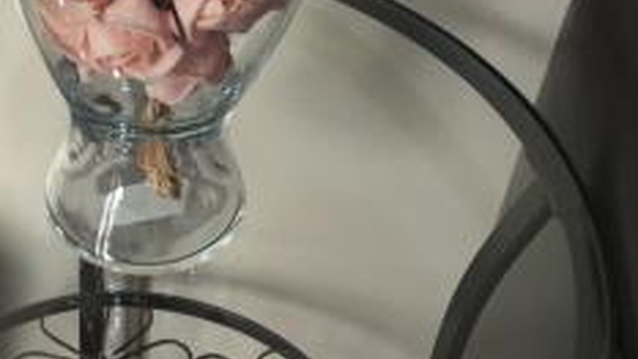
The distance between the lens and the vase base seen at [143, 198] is 0.99m.
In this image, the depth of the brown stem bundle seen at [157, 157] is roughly 0.97m.
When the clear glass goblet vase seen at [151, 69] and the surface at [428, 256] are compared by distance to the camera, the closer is the clear glass goblet vase seen at [151, 69].
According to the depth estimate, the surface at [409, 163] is 1.07m from the camera.
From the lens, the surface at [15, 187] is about 1.09m away.
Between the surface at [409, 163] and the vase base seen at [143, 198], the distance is 0.17m.
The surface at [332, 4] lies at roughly 1.10m from the camera.
